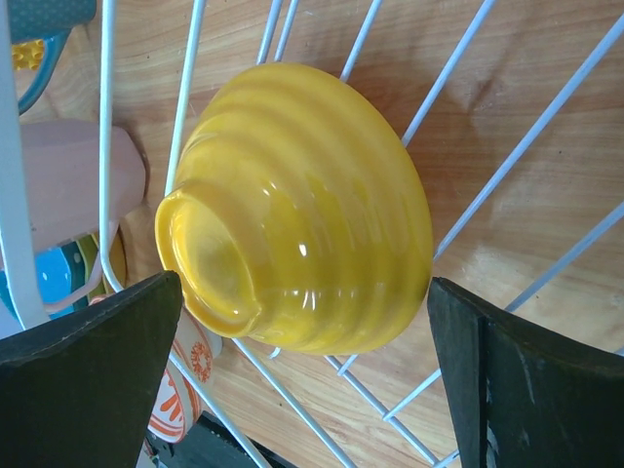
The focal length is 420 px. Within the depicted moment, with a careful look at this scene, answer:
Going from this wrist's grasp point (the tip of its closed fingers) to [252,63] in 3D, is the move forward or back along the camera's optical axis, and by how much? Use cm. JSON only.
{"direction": "forward", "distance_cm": 5.3}

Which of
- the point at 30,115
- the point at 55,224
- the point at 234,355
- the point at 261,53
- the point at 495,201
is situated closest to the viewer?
the point at 495,201

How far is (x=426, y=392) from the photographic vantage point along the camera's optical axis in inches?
8.12

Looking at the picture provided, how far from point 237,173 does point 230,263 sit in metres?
0.028

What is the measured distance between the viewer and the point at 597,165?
0.419ft

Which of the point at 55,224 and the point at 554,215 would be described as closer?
the point at 554,215

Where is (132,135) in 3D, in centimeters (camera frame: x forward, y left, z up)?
(29.6, 12.7, 7.0)

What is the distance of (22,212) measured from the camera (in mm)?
149

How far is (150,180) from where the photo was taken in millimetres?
302

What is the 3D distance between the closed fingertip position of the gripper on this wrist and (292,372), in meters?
0.146

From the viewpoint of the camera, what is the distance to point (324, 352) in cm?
15.6

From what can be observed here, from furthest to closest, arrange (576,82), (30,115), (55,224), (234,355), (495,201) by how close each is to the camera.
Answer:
(30,115) → (234,355) → (55,224) → (495,201) → (576,82)

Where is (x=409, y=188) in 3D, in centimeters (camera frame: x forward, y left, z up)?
(13.1, -3.1, 1.4)

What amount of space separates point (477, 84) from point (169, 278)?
4.85 inches

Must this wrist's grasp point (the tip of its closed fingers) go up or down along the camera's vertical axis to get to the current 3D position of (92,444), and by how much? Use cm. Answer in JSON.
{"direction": "down", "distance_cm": 3.0}

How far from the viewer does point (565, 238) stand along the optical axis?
14.1 cm

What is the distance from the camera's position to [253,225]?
0.127 meters

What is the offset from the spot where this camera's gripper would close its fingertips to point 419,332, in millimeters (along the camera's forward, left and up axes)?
(46, -54, -29)

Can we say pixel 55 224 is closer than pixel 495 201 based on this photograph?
No

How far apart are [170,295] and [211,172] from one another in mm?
43

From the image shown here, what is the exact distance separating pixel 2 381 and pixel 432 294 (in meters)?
0.116

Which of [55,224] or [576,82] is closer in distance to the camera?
[576,82]

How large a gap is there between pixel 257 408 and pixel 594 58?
300 millimetres

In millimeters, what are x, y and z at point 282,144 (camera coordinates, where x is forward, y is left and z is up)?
(127, 9, 27)

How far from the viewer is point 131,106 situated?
0.283 meters

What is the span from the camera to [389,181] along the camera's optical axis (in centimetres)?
12.8
